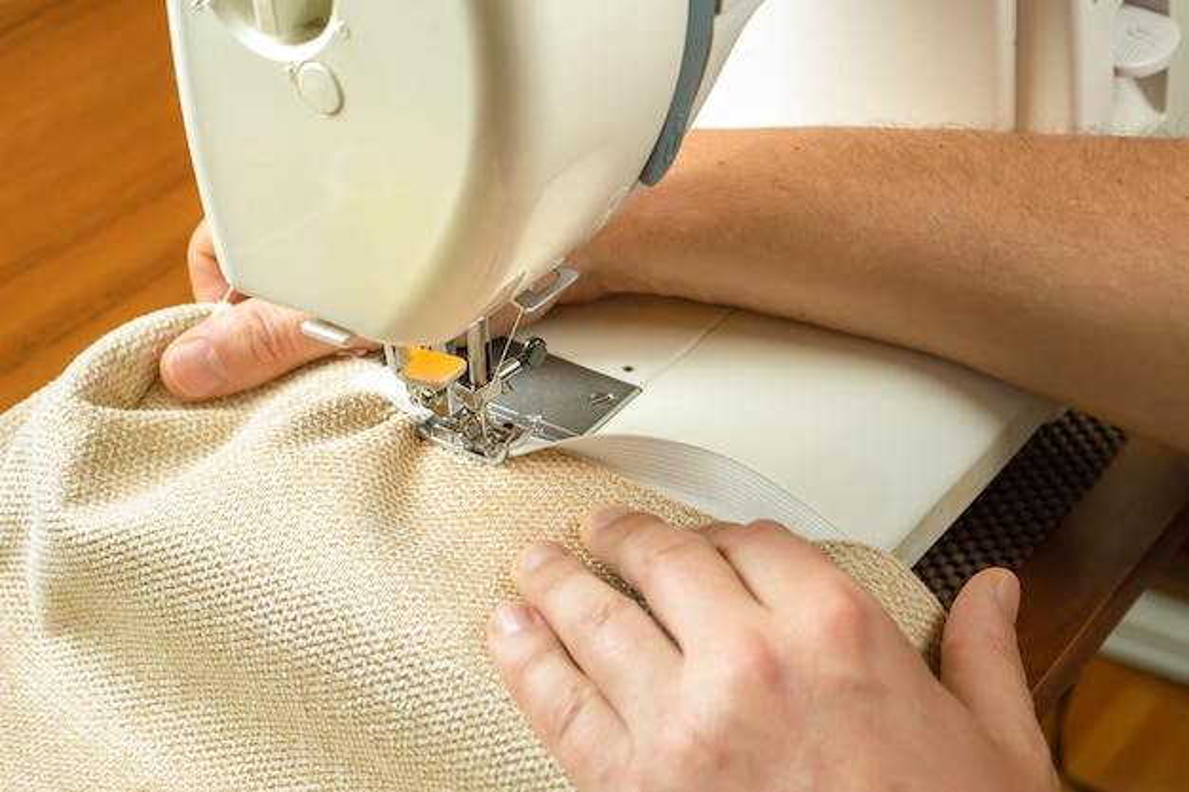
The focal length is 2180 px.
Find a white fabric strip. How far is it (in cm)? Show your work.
Position in the image: (696, 481)
Edges: (521, 447), (848, 538)
Size in the image = sqrt((848 - 521)**2 + (538 - 447)**2) = 339 px
Actual size ~ 8.0 cm
Depth = focal length * actual size / size in the image = 2180 * 8.0 / 339 = 51.4 cm
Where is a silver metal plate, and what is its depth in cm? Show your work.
Position in the image: (561, 399)
Edges: (490, 405), (639, 392)
Size in the image = sqrt((639 - 490)**2 + (405 - 392)**2) = 150 px
Actual size ~ 3.8 cm
Depth = focal length * actual size / size in the image = 2180 * 3.8 / 150 = 55.2 cm
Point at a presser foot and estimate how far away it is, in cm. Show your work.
Position in the image: (471, 435)
Edges: (418, 428), (515, 443)
Size in the image = sqrt((515 - 418)**2 + (443 - 428)**2) = 98 px
Actual size ~ 2.3 cm
Depth = focal length * actual size / size in the image = 2180 * 2.3 / 98 = 51.2 cm
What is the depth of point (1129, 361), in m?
0.57
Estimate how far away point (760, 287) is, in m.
0.58
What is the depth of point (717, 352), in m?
0.57
